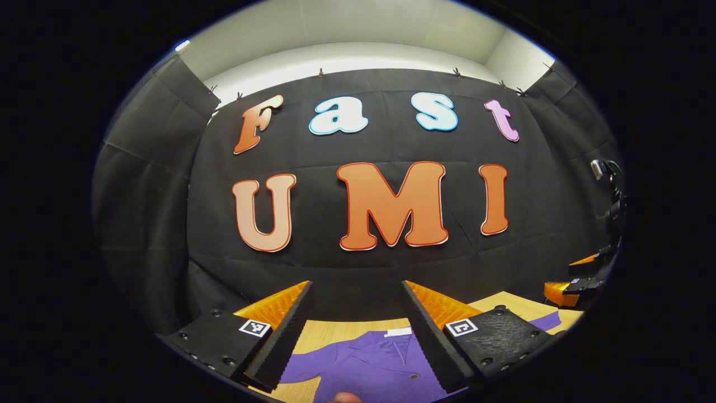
Prompt: Tell me how far into the scene point x=309, y=111 sits, measured from the camera. Answer in centimeters. Reply in plain English.
Response: Around 73.7 cm.

Prompt: is the wooden table seen at x=330, y=333 closer than 26 cm to the camera
Yes or no?
Response: no

Prompt: what's the real distance the wooden table seen at x=330, y=333 to point x=430, y=270
Answer in centimeters. Reply in plain English.
Response: It comes to 51.3 cm.

Prompt: Calculate the distance from point x=353, y=245 to point x=309, y=111. Answer in centimeters. Reply in plain English.
Response: Close to 72.0 cm.

Prompt: the depth at point x=375, y=293, in centimeters? Reply in plain English.
Response: 61.7 cm, roughly.

Prompt: depth of point x=409, y=157
Answer in centimeters. Reply in plain English.
Response: It's about 60.8 cm away.

Prompt: What's the depth of point x=366, y=319 in this frame, in centimeters? Reply in plain English.
Response: Its depth is about 63.1 cm.

